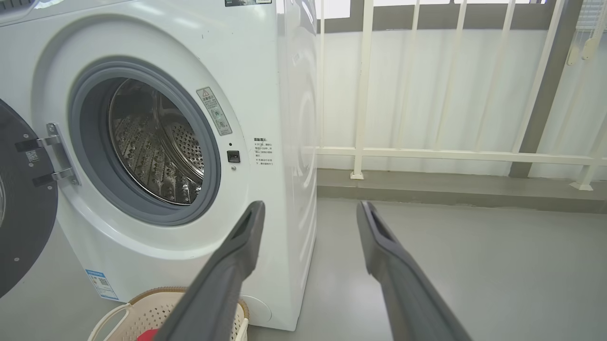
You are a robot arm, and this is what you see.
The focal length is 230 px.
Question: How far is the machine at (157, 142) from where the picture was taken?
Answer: Maybe 82.2 cm.

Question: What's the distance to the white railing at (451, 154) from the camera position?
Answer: 123.8 cm or so.

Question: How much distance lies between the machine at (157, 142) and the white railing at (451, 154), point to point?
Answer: It comes to 139.0 cm.

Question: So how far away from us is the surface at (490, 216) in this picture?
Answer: Somewhere near 109.5 cm.

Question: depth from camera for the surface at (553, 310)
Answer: About 62.3 cm.

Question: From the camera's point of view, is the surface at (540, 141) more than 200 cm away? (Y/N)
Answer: N.

